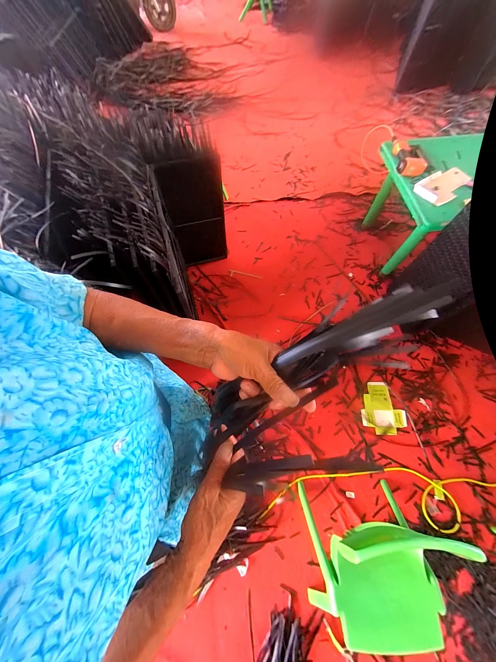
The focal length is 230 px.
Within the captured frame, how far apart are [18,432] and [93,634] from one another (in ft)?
0.51

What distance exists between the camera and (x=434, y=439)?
42.38 inches

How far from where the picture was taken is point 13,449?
0.447 ft

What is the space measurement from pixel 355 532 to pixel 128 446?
0.80 m

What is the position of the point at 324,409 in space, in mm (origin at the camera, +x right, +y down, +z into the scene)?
(376, 384, 1145)

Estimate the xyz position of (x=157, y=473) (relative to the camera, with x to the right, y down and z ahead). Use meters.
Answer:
(-0.097, 0.153, 0.253)

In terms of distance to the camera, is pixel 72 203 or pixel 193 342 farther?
pixel 72 203

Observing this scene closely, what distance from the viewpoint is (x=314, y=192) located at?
5.748 ft

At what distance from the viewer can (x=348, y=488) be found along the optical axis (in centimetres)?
100.6

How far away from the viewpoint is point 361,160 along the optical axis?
72.48 inches

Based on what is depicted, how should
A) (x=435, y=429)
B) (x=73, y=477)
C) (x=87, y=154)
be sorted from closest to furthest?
(x=73, y=477) < (x=87, y=154) < (x=435, y=429)

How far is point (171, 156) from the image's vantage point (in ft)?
3.10

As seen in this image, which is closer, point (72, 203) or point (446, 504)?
point (72, 203)

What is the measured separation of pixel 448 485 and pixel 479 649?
18.93 inches

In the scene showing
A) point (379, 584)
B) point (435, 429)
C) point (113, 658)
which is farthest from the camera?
point (435, 429)

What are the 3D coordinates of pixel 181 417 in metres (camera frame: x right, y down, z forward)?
(-0.095, 0.122, 0.332)

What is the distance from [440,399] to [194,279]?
1.47 metres

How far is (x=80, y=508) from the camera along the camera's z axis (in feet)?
0.53

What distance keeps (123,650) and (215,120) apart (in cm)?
300.7

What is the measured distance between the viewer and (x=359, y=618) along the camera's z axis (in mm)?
669

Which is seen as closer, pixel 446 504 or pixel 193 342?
pixel 193 342

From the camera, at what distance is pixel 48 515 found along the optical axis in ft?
0.46

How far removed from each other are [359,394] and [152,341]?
114.6 centimetres
